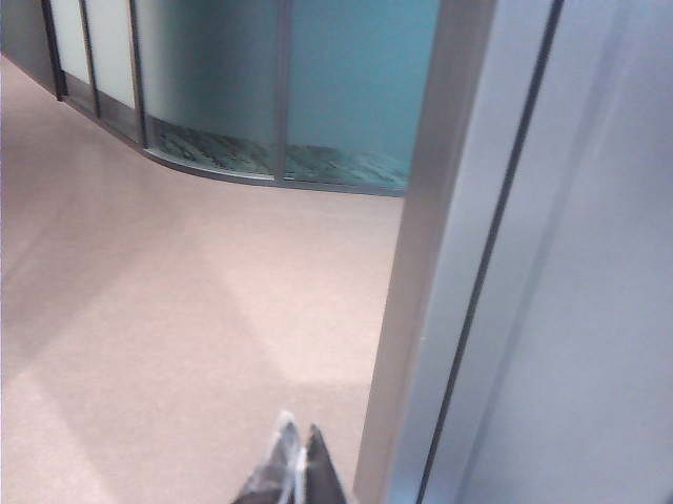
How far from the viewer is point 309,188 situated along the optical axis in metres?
2.571

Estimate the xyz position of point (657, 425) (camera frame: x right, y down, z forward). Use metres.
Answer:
(0.225, 0.125, 0.344)

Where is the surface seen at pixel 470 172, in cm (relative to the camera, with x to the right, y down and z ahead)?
(5.9, -3.8, 22.6)

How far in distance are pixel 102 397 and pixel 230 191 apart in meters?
1.414

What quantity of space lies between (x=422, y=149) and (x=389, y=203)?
7.443 feet

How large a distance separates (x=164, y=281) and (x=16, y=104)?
8.149ft

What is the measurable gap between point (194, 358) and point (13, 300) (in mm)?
634

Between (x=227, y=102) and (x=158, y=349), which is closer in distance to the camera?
(x=158, y=349)

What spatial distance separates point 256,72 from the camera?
2289mm

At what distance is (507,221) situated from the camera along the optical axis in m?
0.240

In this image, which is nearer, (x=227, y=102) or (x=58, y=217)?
(x=58, y=217)

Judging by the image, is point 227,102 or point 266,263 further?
point 227,102

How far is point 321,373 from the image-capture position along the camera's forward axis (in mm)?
1366

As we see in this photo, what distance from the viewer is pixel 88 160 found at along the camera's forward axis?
8.373 feet

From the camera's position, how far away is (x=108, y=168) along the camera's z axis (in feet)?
8.154

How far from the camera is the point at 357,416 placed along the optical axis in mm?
1243

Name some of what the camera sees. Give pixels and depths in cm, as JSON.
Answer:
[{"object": "pinkish floor", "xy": [157, 315], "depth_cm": 150.0}]

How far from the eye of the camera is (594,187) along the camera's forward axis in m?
0.243
